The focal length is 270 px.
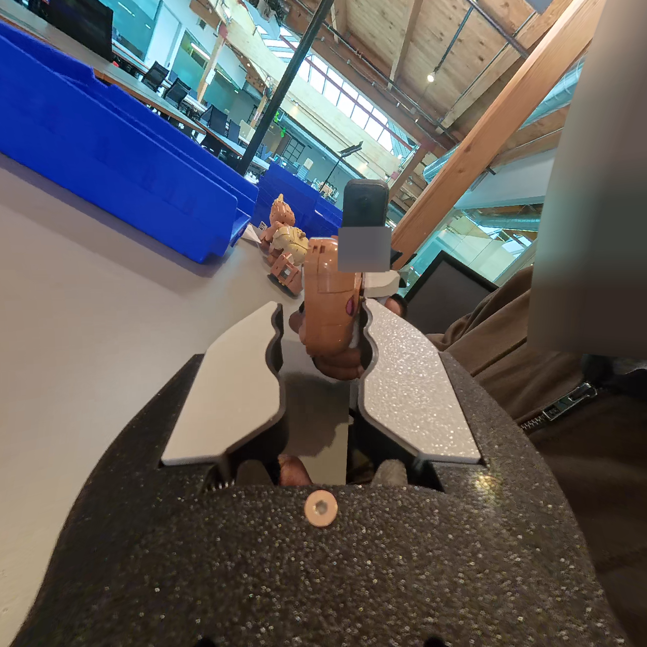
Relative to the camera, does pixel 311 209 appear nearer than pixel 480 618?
No

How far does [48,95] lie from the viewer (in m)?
0.256

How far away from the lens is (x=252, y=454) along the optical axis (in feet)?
0.222

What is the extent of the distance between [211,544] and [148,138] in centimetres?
36.3

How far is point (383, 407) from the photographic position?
0.073 meters

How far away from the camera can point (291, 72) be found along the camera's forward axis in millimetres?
1305

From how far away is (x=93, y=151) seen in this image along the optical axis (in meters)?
0.283

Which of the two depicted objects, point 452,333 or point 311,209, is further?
point 311,209

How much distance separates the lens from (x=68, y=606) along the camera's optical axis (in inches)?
1.65

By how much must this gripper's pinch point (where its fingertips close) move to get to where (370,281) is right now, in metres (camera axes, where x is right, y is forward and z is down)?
(0.030, 0.024, -0.016)

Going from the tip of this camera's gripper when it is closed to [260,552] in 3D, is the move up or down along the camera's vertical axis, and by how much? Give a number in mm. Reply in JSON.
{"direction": "down", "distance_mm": 47}

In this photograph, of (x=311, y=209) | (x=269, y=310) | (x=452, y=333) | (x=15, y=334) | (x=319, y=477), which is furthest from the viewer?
(x=311, y=209)

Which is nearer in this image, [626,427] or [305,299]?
[305,299]

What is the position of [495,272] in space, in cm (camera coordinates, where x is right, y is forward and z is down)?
(230.9, 365.1, -68.2)

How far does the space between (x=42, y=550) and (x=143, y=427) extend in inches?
3.79

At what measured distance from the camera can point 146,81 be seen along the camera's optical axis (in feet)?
13.494

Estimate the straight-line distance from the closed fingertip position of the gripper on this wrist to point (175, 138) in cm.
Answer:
49.0

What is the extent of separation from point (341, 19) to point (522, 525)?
6516 mm

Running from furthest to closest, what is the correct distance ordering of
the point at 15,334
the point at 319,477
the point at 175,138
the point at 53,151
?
the point at 175,138, the point at 53,151, the point at 319,477, the point at 15,334

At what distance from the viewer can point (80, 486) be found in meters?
0.126

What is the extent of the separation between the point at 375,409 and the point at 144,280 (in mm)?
279

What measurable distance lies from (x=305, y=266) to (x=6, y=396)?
0.533 ft

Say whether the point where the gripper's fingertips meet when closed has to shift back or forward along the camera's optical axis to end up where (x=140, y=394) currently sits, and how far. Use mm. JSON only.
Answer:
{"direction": "forward", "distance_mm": 33}

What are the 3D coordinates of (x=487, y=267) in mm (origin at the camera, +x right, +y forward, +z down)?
(2327, 3862, -798)

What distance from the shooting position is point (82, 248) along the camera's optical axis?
0.248m

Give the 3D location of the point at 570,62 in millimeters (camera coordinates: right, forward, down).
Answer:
(1220, 1341, -1288)

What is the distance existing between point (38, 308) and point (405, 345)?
23.3 centimetres
